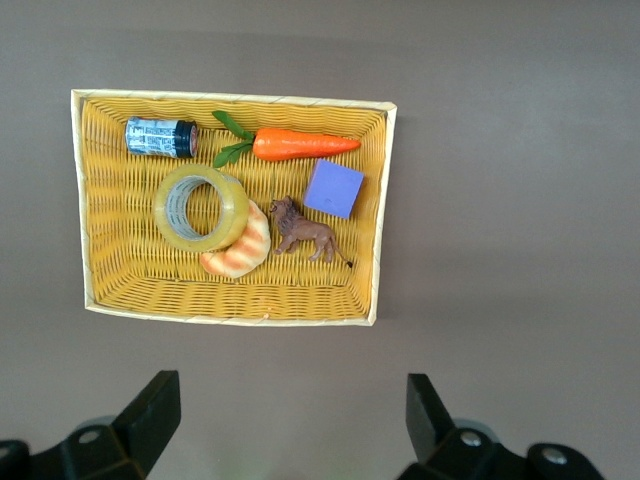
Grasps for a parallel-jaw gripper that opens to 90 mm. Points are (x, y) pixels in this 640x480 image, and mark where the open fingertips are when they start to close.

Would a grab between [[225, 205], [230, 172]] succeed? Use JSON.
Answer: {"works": false, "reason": "finger_hits_object"}

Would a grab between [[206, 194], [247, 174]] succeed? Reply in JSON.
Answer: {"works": true}

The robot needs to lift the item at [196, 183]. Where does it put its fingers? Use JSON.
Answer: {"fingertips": [[216, 200], [239, 177]]}

